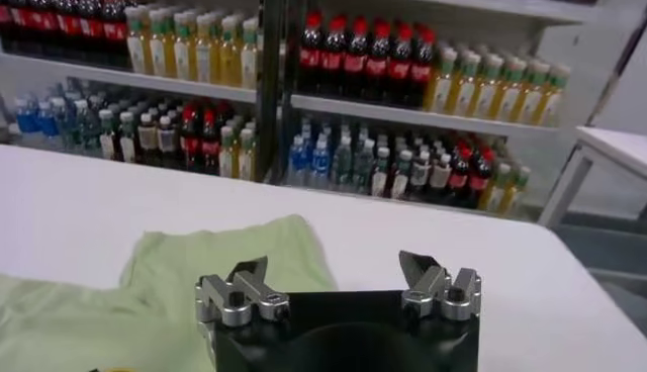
Operator: Check: the spot at (4,92) nearer than 50 centimetres to camera? (Y/N)
Robot: N
Operator: Range to the spot at (163,50)? Round it. Say it as you would aloud.
Robot: One hundred six centimetres
Operator: Estimate the true distance between the spot at (630,256) and the spot at (4,92). Round it. Say it as you would aloud.
Robot: Two hundred ninety-four centimetres
Operator: Tell me which of the spot at (484,145) and the spot at (602,311) is more distant from the lens.
Robot: The spot at (484,145)
Operator: Any idea how far the spot at (484,145) is from the spot at (602,311)? Round it. Say it as you would aloud.
Robot: One hundred centimetres
Operator: How much further from the lens than the spot at (37,197) is the spot at (442,144)? Round it. Say it as you would aloud.
Robot: Ninety-one centimetres
